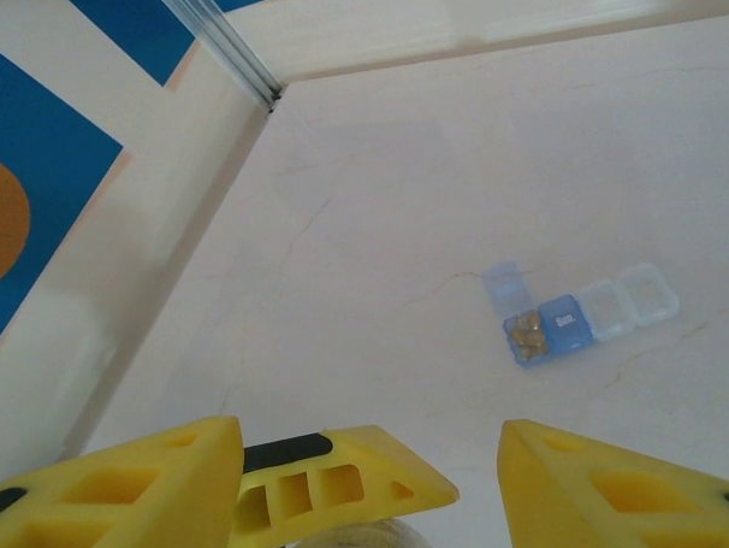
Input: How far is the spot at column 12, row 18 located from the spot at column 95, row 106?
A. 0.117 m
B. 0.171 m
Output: A. 0.117 m
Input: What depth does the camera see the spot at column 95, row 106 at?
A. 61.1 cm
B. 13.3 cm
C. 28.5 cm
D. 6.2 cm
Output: A. 61.1 cm
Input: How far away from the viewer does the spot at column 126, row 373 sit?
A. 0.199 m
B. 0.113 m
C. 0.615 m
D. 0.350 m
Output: C. 0.615 m
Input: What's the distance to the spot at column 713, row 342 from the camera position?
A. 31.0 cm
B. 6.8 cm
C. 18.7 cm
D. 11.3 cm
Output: A. 31.0 cm
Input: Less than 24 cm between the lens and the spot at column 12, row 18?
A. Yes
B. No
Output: B. No
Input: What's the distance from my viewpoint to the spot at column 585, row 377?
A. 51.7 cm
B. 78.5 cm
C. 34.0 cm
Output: C. 34.0 cm
